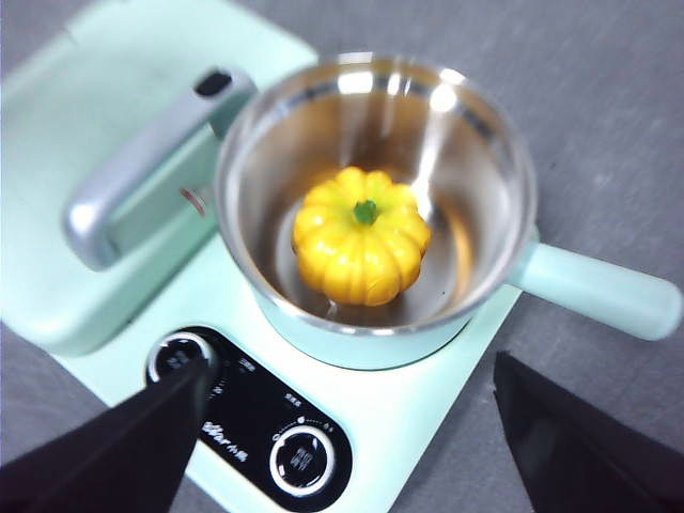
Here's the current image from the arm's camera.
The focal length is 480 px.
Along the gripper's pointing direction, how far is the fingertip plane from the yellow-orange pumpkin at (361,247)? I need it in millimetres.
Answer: about 137 millimetres
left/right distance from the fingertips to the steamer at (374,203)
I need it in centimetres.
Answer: right by 1.2 centimetres
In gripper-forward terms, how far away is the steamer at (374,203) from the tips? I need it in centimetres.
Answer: about 14.9 centimetres
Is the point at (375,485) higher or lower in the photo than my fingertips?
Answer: lower
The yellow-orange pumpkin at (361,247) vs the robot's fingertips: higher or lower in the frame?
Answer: higher
